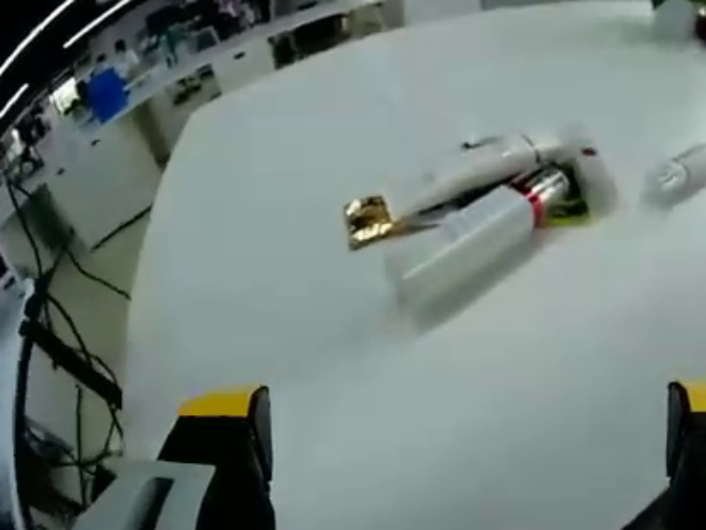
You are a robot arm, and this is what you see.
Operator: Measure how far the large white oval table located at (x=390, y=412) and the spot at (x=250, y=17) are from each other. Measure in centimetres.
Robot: Around 454.1 cm, point to point.
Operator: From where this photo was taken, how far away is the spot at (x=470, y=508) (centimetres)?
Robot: The camera is 16.5 cm from the spot at (x=470, y=508).
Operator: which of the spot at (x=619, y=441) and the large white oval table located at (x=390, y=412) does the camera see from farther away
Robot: The farther one is the large white oval table located at (x=390, y=412).
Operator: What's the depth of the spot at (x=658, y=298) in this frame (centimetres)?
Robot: The depth is 19.4 cm.
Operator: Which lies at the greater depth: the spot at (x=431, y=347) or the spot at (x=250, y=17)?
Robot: Farther: the spot at (x=250, y=17)
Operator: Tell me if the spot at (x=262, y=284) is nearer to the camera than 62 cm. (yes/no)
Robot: Yes
